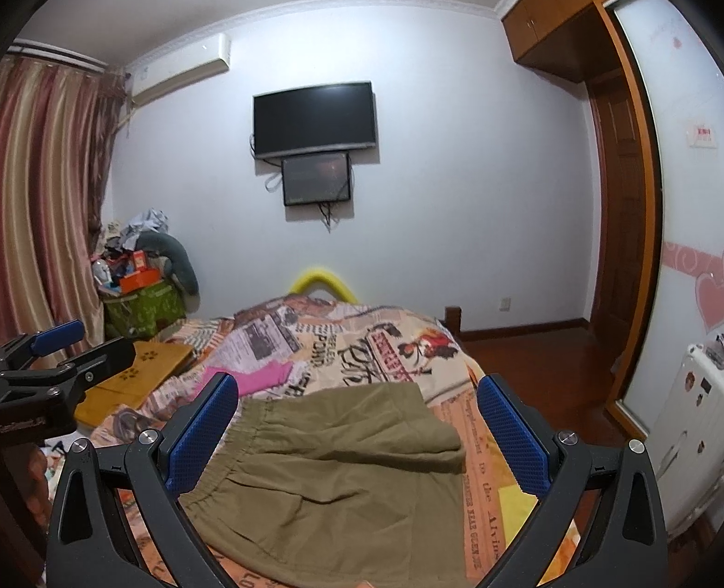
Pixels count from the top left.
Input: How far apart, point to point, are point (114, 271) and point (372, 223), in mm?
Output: Roughly 1735 millimeters in a straight line.
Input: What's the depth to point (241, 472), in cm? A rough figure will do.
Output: 31 centimeters or so.
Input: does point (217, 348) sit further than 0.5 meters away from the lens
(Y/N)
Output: Y
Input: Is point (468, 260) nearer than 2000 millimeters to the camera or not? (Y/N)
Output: Y
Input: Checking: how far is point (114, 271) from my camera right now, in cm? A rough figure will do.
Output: 136 centimeters from the camera.
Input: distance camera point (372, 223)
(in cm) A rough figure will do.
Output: About 165 centimeters from the camera.
